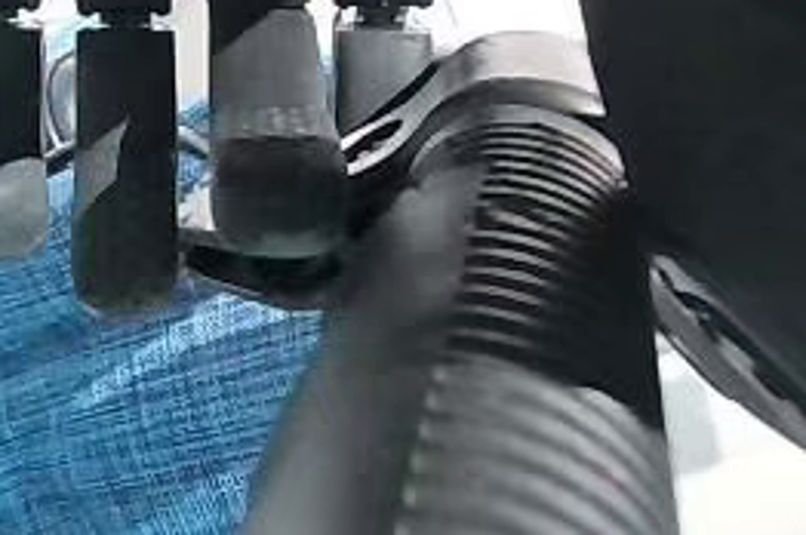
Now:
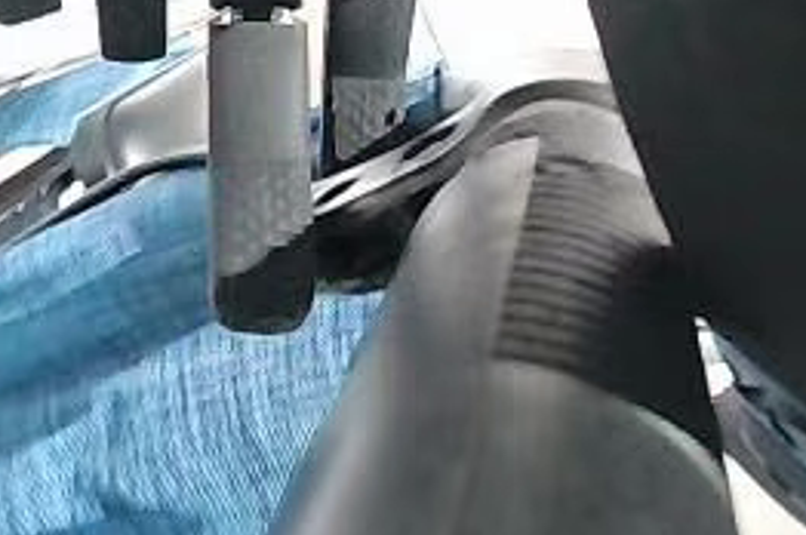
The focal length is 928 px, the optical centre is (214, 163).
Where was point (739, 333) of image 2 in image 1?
on the gripper
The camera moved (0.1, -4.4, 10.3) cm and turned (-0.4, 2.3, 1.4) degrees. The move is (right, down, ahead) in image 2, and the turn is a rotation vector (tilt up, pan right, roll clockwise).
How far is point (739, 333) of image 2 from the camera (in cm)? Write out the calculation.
Same point in image 1: it moves with the camera, so can't triangulate
Estimated depth: about 8.9 cm
